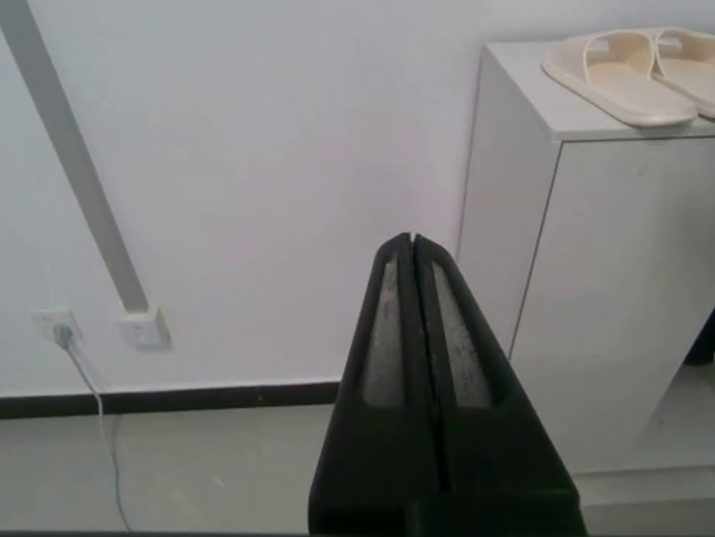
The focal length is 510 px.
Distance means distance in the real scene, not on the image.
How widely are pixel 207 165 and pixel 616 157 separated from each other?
478mm

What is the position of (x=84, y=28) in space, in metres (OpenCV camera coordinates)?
(-0.295, -0.259, 0.555)

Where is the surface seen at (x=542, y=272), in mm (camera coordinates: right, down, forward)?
(173, 4, 474)

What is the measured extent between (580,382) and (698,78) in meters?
0.34

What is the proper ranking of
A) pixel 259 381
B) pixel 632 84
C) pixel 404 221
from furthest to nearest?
pixel 259 381, pixel 404 221, pixel 632 84

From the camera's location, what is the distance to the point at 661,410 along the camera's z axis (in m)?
0.81

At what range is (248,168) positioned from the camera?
2.178ft

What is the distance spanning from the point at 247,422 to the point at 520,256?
0.64m

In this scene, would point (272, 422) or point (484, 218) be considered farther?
point (272, 422)

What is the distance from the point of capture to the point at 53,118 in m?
0.60

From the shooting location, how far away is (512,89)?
19.06 inches

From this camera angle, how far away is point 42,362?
0.86 m

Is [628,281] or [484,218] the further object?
[484,218]

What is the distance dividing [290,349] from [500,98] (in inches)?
21.39

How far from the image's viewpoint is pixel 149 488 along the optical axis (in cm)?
85.3

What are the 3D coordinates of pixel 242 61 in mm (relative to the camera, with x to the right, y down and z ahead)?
(-131, -236, 585)

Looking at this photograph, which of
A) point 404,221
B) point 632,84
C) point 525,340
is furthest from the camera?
point 404,221

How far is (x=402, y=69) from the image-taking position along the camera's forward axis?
603 millimetres

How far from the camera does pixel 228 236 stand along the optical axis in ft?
2.39

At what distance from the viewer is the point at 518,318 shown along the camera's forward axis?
0.51 m

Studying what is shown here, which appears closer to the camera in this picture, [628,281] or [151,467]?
[628,281]

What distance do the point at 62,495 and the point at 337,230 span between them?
25.36 inches

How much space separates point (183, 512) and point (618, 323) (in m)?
0.72
